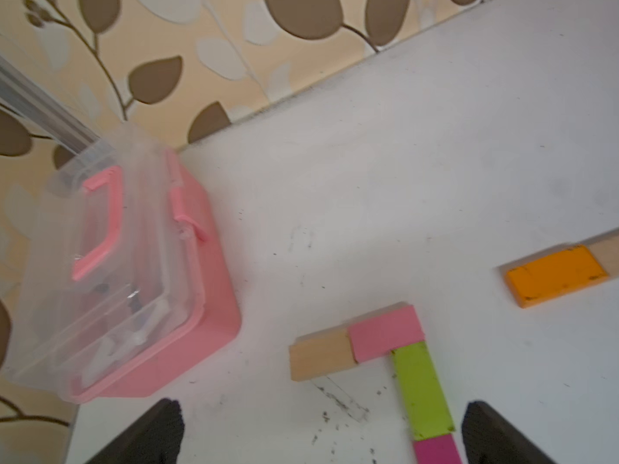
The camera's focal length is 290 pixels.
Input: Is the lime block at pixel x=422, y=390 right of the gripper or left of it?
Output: Right
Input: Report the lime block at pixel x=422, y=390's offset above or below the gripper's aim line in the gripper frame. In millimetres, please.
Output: Down: 97 millimeters
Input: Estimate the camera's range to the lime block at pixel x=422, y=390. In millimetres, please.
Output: Approximately 216 millimeters
